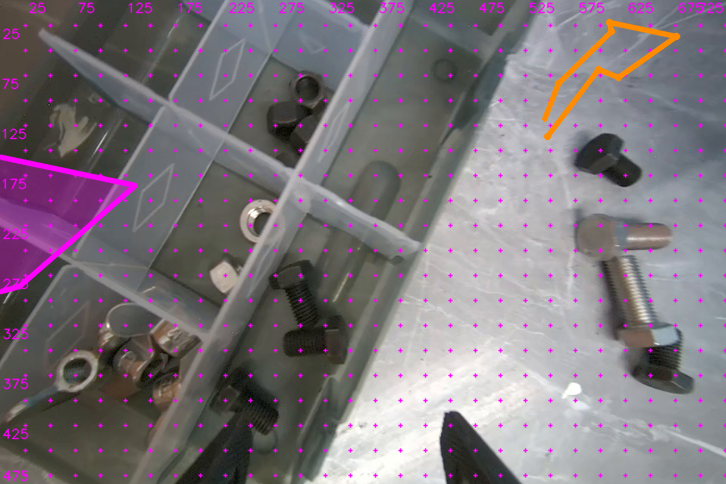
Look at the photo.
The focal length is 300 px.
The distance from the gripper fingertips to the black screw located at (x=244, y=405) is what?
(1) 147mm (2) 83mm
2
